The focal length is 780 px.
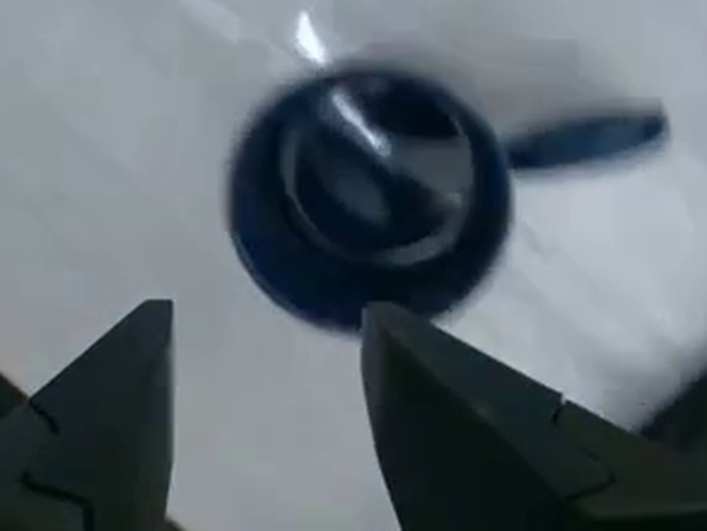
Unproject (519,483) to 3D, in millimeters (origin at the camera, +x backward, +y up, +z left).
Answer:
(-72, -18, -14)

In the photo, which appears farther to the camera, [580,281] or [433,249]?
[580,281]

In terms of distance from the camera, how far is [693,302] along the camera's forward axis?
1.227 ft

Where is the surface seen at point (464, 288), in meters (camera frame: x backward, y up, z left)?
(-0.288, -0.007, -0.037)

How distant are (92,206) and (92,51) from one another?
0.077 meters

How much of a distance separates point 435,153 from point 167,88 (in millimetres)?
136

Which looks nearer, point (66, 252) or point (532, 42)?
point (532, 42)

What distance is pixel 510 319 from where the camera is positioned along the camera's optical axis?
0.386m

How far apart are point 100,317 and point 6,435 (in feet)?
1.138

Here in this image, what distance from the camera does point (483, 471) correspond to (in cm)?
7.8

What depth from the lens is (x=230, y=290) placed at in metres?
0.381

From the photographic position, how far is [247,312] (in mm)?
383

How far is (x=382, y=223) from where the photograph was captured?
0.313m

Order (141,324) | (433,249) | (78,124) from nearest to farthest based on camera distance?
(141,324) < (433,249) < (78,124)

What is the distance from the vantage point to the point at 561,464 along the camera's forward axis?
0.070m

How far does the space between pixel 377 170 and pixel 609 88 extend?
109mm

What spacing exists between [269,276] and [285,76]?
0.357 ft

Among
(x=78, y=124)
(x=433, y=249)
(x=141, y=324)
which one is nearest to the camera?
(x=141, y=324)

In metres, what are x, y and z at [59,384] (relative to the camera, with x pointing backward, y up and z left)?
(-0.075, -0.012, 0.029)

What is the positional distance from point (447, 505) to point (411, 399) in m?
0.013

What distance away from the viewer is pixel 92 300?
1.294 ft

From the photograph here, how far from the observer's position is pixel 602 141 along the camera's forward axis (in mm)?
313
